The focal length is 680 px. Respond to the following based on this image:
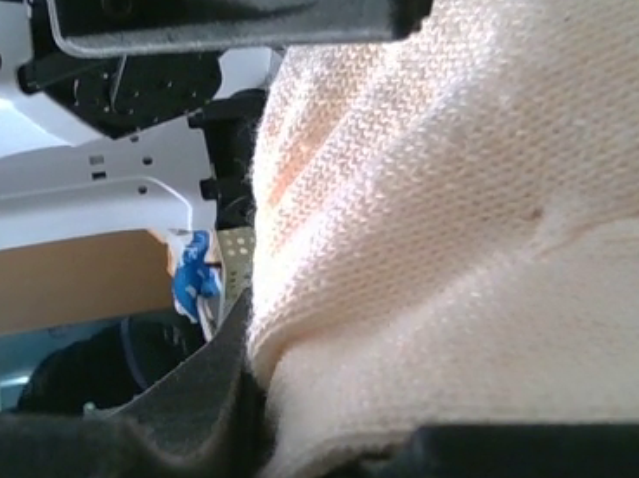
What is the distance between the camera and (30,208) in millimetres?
390

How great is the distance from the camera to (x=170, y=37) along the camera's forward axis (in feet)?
0.354

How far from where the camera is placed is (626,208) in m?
0.062

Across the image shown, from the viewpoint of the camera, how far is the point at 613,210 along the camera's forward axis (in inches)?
2.46

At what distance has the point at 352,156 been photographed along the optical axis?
78mm

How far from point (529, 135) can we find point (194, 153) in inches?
14.23

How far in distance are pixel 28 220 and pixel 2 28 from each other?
15.5 centimetres

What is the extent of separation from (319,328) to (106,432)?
4.6 centimetres

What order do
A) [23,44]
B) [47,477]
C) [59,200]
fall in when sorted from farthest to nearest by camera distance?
[59,200]
[23,44]
[47,477]

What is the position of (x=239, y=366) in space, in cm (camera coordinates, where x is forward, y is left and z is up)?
(9.5, 1.1, -1.8)

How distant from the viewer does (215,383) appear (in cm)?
8.9

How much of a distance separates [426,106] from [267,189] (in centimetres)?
2.6

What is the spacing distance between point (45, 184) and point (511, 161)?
1.218 ft

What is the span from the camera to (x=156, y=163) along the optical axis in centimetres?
40.6

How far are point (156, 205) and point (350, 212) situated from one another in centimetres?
35.2

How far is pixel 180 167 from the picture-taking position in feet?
1.343

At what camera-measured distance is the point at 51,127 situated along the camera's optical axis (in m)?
0.284

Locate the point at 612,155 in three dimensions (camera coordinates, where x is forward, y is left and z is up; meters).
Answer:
(0.063, -0.027, 0.008)

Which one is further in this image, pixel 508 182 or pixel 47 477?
pixel 508 182

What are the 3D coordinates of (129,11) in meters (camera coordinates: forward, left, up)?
(0.122, 0.035, 0.042)

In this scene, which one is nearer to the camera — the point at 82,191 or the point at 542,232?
the point at 542,232

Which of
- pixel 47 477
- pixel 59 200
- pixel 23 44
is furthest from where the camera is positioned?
pixel 59 200
